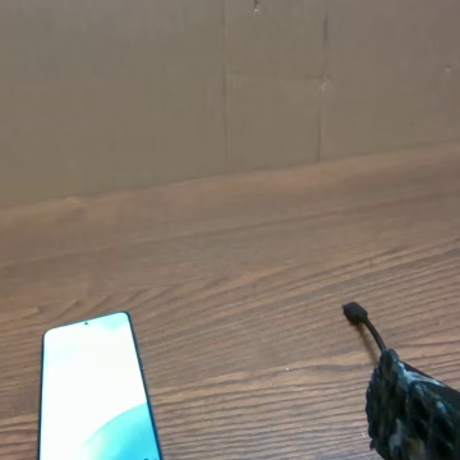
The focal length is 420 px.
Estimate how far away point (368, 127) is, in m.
0.640
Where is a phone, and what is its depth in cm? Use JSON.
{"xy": [96, 421], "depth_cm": 27.5}
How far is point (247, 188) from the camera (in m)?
0.586
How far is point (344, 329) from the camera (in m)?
0.335
